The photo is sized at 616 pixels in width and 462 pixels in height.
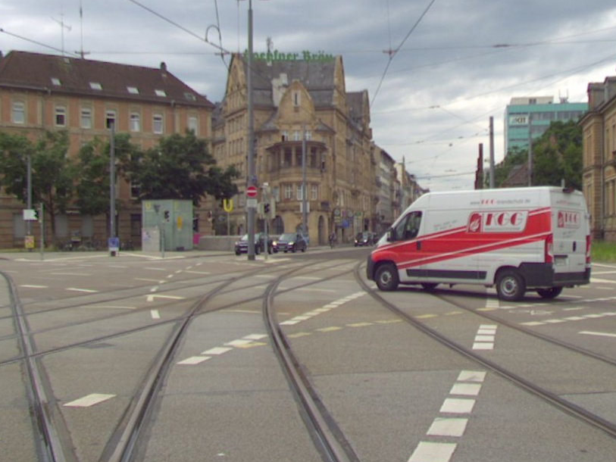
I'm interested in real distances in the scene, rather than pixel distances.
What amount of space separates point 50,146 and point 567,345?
61593mm

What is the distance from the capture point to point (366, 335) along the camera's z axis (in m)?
10.2

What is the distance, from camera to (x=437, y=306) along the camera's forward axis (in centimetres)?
1383

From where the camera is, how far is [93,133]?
7885cm

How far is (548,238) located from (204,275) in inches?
467

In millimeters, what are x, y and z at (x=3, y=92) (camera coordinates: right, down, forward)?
(-29290, -12981, 73747)

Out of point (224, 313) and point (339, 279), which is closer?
point (224, 313)

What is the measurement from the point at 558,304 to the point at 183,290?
28.3 feet

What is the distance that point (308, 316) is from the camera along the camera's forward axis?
1254cm

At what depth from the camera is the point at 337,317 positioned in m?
12.3

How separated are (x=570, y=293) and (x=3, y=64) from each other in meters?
70.5

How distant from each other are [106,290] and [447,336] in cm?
1083

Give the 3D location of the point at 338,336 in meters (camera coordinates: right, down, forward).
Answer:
(0.41, 1.39, 10.17)

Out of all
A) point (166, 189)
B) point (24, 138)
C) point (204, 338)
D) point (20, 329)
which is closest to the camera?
point (204, 338)

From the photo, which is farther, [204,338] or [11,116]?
[11,116]

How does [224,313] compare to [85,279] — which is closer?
[224,313]

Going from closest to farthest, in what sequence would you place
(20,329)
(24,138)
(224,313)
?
(20,329), (224,313), (24,138)

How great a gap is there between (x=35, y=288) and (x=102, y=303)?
5053 millimetres

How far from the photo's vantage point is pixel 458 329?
10808mm

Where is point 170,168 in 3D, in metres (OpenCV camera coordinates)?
(-13.15, -5.84, 73.11)

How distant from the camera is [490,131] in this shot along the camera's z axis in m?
39.7

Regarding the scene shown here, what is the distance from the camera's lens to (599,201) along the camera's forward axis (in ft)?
51.8

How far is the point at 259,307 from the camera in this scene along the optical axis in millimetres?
14066
